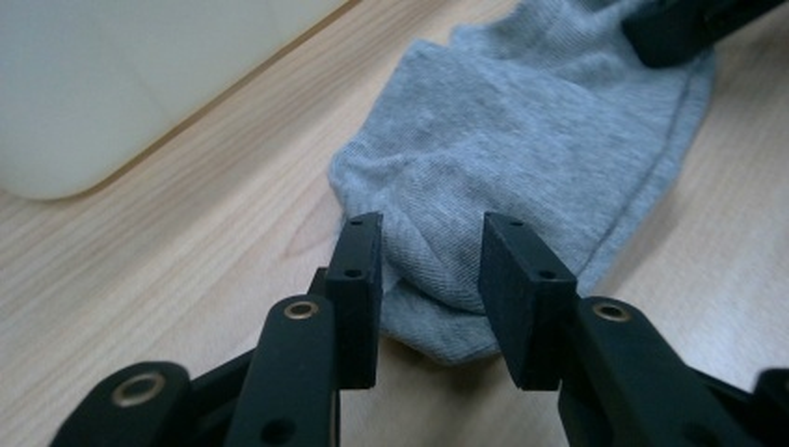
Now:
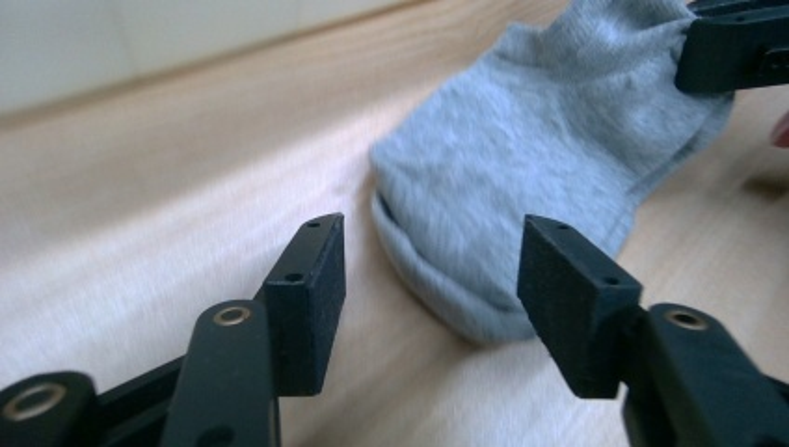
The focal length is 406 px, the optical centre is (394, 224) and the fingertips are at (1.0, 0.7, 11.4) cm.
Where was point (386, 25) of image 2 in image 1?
[358, 11]
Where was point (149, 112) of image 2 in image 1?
[189, 147]
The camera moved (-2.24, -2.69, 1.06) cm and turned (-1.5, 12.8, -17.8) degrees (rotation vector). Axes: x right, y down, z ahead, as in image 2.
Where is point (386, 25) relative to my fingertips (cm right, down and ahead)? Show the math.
Same point in image 1: (358, 11)
Lens distortion: small
Corrected for the turn = (358, 11) rotated by (1.5, -12.8, 17.8) degrees = (337, -24)
Parallax in x = 337 − 386 = -49 px
Pixels from centre = 337 − 394 = -57 px
Depth = (focal length × move right − pixels from centre × move ahead) ÷ parallax = (406 × (-2.24) − (-57) × 1.06) ÷ (-49) = (-909.44 − (-60.42)) ÷ (-49) = -849.02 ÷ (-49) = 17.3 cm
Right of the camera = (x − centre x) × depth ÷ focal length = (386 − 394) × 17.3 ÷ 406 = -0.3 cm
Down from the camera = (y − centre y) × depth ÷ focal length = (25 − 224) × 17.3 ÷ 406 = -8.5 cm
From the fingertips = (right, down, depth) − fingertips = (-0.3, -8.5, 17.3) − (1.0, 0.7, 11.4) = (-1.3, -9.2, 5.9) cm
Would the fingertips close on that exact spot? no
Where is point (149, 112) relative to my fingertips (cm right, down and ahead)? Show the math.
Same point in image 1: (189, 147)
Lens distortion: small
Corrected for the turn = (189, 147) rotated by (1.5, -12.8, 17.8) degrees = (101, 40)
Parallax in y = 40 − 112 = -72 px
Pixels from centre = 40 − 224 = -184 px
Depth = (focal length × move down − pixels from centre × move ahead) ÷ parallax = (406 × (-2.69) − (-184) × 1.06) ÷ (-72) = (-1092.14 − (-195.04)) ÷ (-72) = -897.1 ÷ (-72) = 12.5 cm
Right of the camera = (x − centre x) × depth ÷ focal length = (149 − 394) × 12.5 ÷ 406 = -7.5 cm
Down from the camera = (y − centre y) × depth ÷ focal length = (112 − 224) × 12.5 ÷ 406 = -3.4 cm
From the fingertips = (right, down, depth) − fingertips = (-7.5, -3.4, 12.5) − (1.0, 0.7, 11.4) = (-8.5, -4.1, 1.1) cm
Would the fingertips close on that exact spot? no
